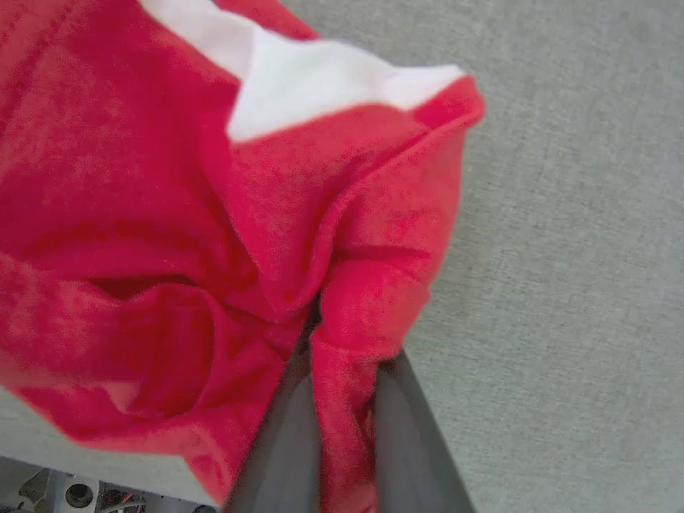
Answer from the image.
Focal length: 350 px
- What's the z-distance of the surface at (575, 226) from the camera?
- Roughly 13.7 cm.
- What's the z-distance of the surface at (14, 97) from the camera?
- Roughly 10.6 cm.
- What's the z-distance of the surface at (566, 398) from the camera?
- Roughly 14.9 cm.
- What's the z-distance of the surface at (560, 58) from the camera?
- Roughly 13.0 cm.
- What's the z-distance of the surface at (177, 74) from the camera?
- Roughly 10.9 cm.
